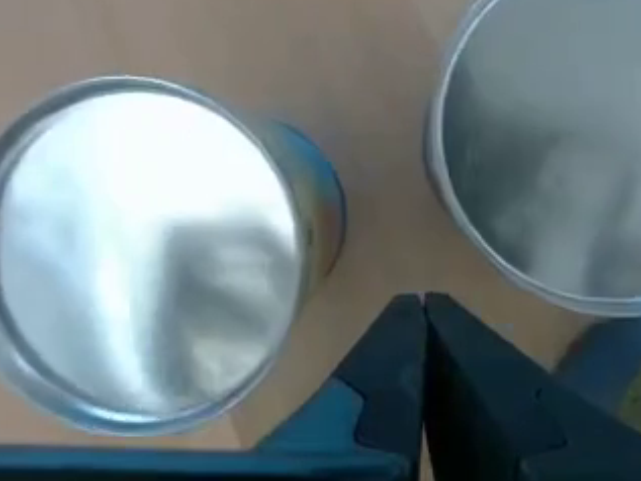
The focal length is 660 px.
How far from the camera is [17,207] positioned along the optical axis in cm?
13.0

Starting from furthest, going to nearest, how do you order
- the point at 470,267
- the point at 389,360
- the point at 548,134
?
the point at 470,267, the point at 548,134, the point at 389,360

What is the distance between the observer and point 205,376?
12.7 centimetres

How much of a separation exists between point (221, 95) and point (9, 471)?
0.621 ft

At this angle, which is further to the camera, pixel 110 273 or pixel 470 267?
pixel 470 267

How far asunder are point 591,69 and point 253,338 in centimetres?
7.9

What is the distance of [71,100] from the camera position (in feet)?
0.408

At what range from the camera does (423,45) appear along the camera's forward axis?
0.205 meters

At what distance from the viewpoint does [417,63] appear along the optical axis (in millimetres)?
206

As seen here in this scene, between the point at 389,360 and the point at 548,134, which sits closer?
the point at 389,360

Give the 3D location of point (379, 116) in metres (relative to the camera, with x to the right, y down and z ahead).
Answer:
(0.019, -0.040, 0.209)

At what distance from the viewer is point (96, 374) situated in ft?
0.430

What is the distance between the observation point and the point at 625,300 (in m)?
0.116

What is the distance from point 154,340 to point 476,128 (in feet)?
0.239

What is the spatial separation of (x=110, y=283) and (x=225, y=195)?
2.9cm

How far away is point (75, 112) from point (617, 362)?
15.0cm

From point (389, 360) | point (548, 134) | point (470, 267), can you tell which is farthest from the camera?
point (470, 267)

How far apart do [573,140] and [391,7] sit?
0.109 metres

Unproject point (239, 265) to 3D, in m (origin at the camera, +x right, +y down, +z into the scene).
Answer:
(-0.015, 0.005, 0.125)

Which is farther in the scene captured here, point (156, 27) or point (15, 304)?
point (156, 27)

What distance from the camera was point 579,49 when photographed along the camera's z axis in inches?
4.43

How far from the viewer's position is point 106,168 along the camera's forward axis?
0.127 metres

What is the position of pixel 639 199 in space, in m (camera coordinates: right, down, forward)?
(0.058, -0.007, 0.115)
